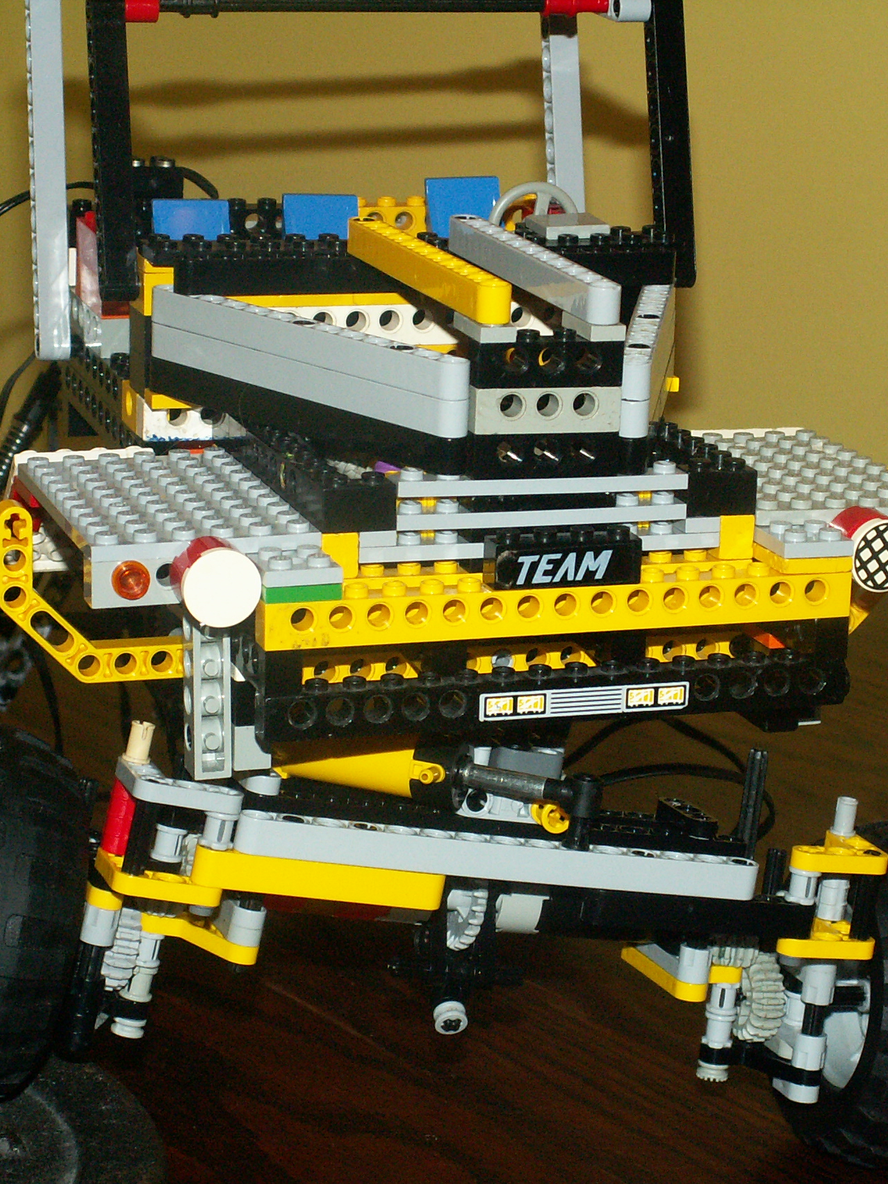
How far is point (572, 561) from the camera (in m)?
0.673
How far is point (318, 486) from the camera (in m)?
0.703
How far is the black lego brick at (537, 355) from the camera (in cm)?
67.6
